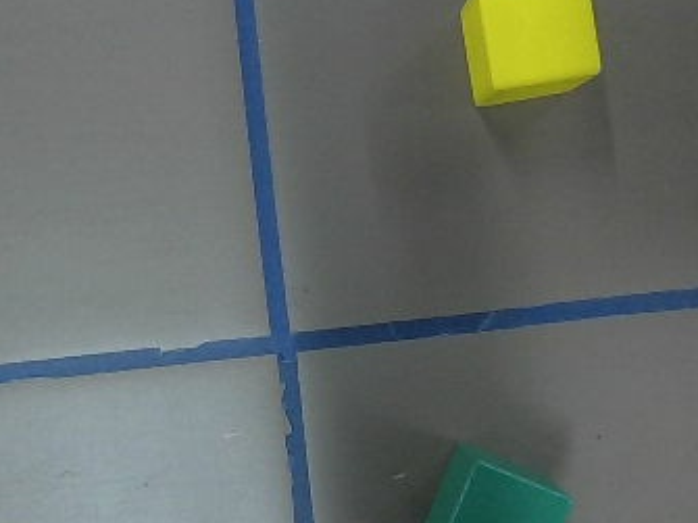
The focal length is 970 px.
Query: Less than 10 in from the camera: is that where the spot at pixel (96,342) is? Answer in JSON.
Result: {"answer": false}
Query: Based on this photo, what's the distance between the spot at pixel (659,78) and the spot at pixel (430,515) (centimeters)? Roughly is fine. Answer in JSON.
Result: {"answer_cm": 25}
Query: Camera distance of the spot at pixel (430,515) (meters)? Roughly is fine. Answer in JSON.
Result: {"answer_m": 0.48}
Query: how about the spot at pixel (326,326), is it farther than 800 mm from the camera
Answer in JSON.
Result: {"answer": false}
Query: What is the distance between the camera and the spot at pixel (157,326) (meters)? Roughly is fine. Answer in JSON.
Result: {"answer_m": 0.48}
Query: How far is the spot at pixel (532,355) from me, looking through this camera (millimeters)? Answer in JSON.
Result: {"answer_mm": 496}
